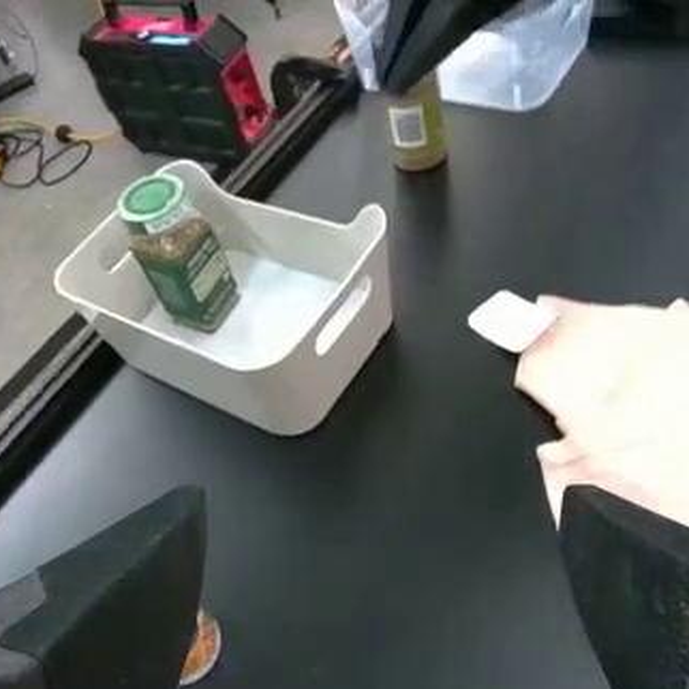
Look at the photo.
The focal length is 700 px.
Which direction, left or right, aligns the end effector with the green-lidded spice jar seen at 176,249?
left
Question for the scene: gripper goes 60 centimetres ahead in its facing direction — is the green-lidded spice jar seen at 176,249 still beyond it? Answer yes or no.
no
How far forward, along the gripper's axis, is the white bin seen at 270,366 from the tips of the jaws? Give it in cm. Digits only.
25.5
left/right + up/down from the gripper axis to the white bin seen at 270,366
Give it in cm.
3.9 left, 5.8 down
